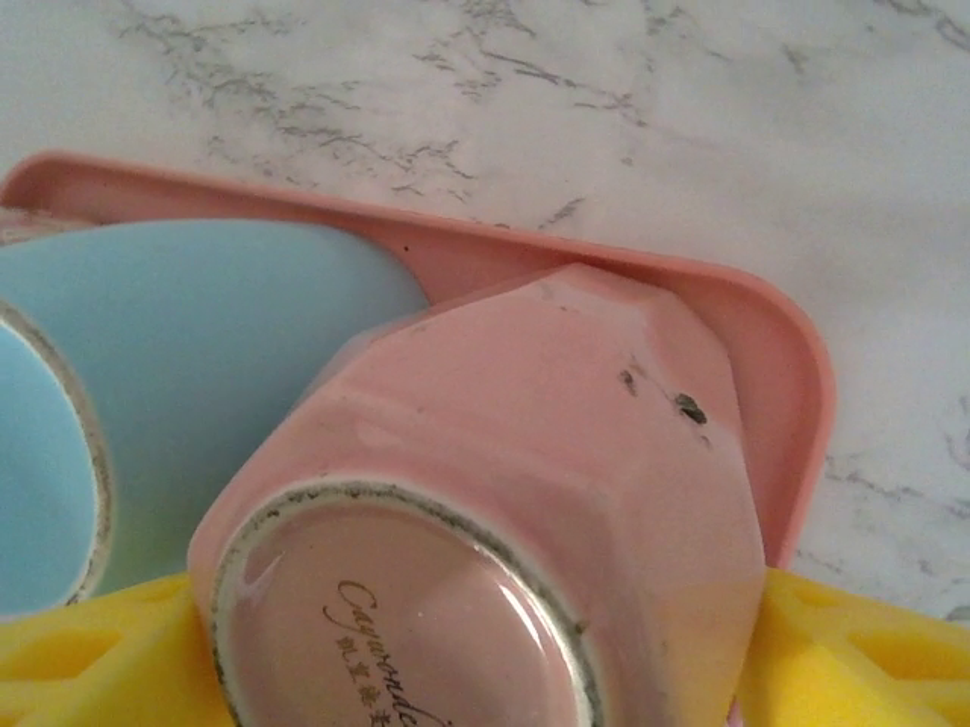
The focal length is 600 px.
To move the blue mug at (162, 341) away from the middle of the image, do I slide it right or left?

left

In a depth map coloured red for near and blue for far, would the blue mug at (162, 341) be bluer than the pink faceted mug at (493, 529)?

yes

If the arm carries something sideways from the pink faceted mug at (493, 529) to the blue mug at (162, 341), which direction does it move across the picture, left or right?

left

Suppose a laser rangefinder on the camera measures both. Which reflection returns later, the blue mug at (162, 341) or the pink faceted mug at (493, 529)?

the blue mug

